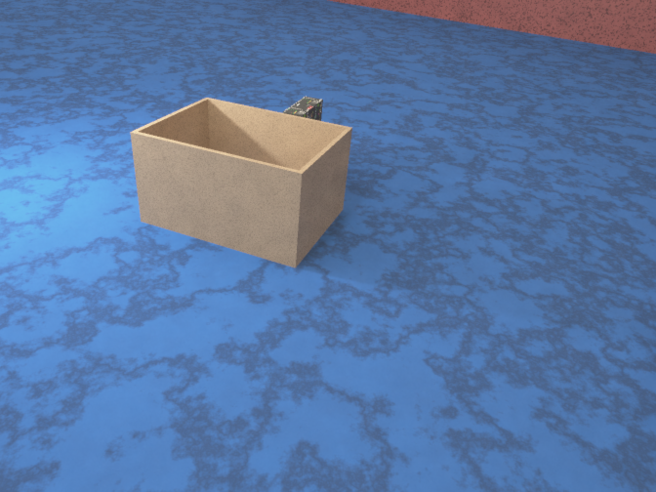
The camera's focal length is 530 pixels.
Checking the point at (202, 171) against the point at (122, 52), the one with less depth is the point at (202, 171).
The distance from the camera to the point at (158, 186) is 1151 mm.
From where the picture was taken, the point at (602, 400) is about 879 mm away.
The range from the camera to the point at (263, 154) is 1357 mm.
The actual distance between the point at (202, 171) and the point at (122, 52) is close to 1821 mm.
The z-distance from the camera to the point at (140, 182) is 1164 mm.
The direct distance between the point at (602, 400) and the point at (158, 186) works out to 950 mm.
